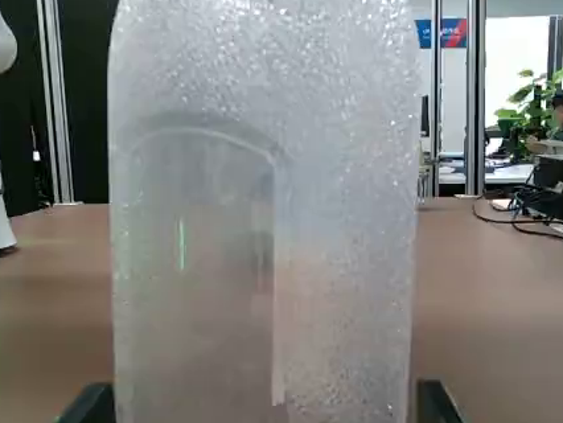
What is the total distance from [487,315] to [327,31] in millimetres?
439

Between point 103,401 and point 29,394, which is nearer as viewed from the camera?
point 103,401

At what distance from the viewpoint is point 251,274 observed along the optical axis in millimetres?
118

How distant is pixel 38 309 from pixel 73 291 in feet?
0.209

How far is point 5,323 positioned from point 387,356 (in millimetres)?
488

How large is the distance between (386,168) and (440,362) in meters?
0.312

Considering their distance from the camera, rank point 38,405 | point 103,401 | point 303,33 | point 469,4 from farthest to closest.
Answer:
point 469,4
point 38,405
point 103,401
point 303,33

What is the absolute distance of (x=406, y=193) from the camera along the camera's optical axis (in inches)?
4.88

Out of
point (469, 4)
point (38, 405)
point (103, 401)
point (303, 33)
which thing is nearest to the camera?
point (303, 33)

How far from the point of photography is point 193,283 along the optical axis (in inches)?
4.64

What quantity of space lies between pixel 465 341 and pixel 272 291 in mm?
358

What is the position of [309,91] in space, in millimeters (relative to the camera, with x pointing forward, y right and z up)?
(113, 6, 27)

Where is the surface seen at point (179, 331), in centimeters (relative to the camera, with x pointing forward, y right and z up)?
(12.0, -2.4, -2.8)

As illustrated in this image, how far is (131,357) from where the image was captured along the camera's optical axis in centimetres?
12.4

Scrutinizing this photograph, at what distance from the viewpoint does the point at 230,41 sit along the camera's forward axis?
11.1cm

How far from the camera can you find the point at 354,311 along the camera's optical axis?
0.406ft

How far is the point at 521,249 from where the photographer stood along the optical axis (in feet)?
2.484

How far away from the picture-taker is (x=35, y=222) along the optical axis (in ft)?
3.690

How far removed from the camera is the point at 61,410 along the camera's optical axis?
340 mm

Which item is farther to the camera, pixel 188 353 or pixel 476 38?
pixel 476 38

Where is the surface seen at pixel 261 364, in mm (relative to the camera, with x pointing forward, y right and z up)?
(121, -5, -36)

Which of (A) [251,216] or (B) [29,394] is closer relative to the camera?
(A) [251,216]
